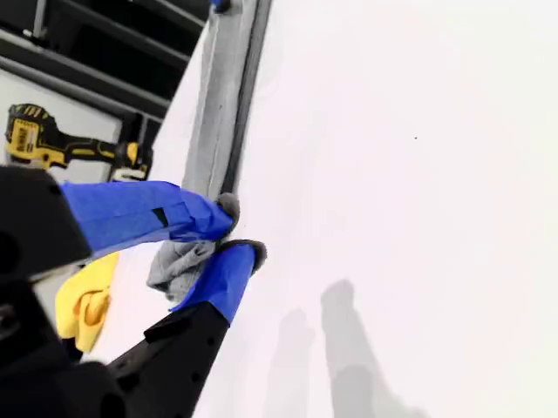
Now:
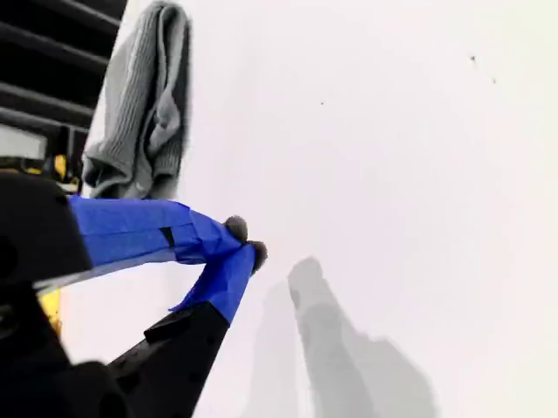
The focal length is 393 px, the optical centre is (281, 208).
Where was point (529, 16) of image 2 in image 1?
out of view
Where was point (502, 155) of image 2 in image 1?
out of view
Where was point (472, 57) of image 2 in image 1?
out of view
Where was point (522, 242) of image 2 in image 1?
out of view
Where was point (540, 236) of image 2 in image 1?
out of view
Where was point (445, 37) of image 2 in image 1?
out of view
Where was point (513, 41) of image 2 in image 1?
out of view
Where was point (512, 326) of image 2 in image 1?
out of view
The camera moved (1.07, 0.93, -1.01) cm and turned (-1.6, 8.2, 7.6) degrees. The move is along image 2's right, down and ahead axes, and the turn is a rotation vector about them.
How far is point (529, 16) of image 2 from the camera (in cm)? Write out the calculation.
Match in image 1: out of view, so can't triangulate
Depth by eye: about 10.3 cm
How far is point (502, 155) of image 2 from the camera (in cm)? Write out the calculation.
Match in image 1: out of view, so can't triangulate
Depth by eye: about 10.3 cm
